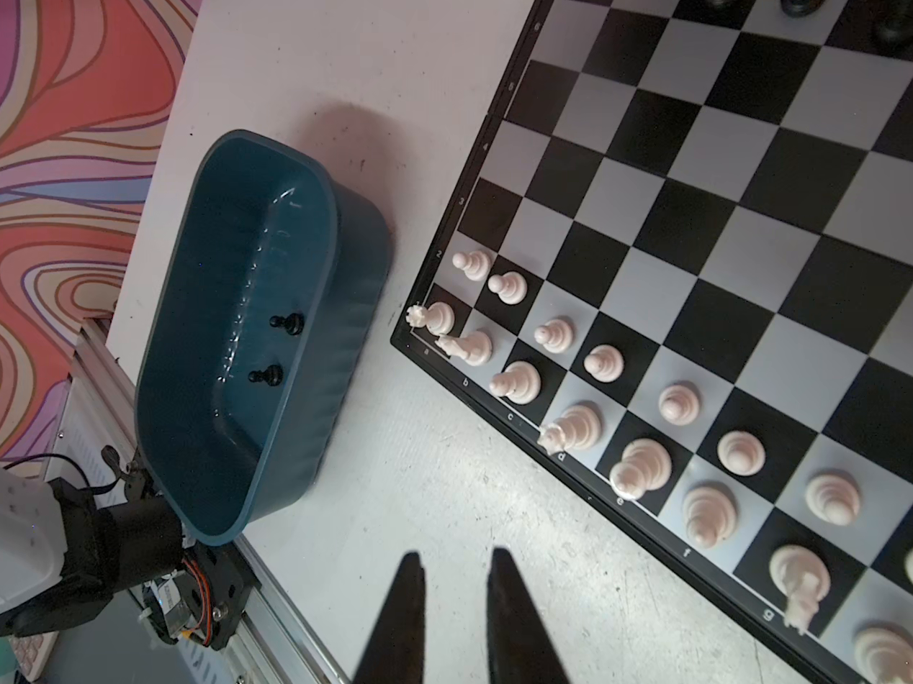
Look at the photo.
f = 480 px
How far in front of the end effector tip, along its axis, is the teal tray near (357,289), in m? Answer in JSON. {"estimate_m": 0.213}
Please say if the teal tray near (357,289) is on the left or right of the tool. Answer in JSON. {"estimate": "left"}
